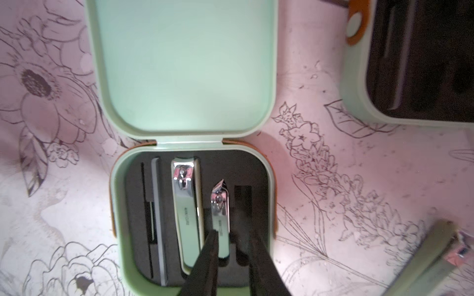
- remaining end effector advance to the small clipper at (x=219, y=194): 2.5 cm
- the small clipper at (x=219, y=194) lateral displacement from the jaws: 1.0 cm to the left
